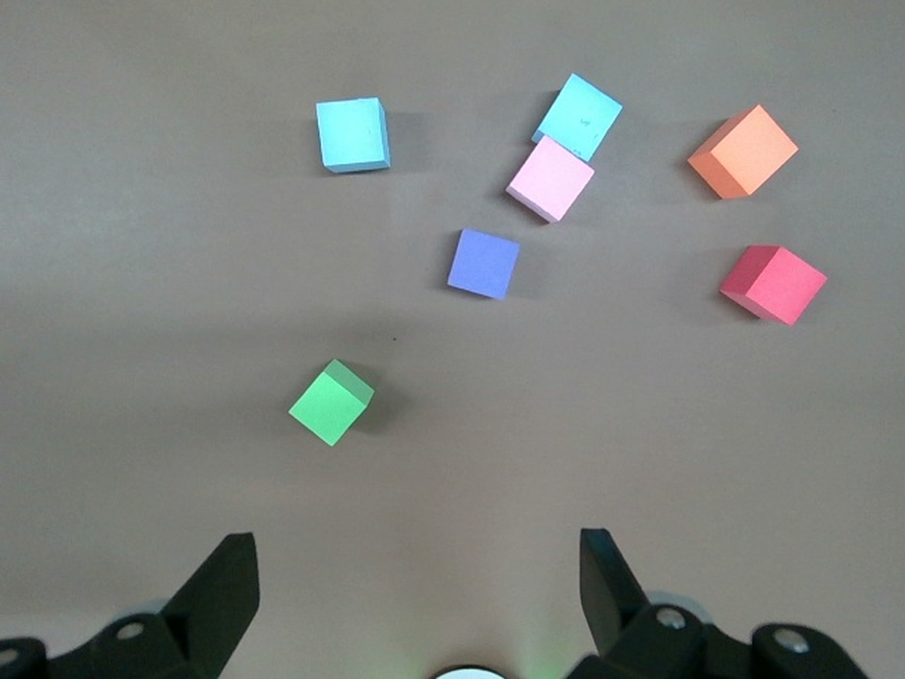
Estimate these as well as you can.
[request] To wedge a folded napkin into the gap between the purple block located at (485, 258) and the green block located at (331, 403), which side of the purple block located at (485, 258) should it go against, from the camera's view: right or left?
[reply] left
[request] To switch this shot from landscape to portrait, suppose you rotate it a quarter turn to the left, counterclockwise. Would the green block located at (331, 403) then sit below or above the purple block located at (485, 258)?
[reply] below
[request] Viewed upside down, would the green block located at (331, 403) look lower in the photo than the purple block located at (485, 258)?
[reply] no
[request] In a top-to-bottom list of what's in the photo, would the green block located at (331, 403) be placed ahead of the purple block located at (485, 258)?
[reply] no
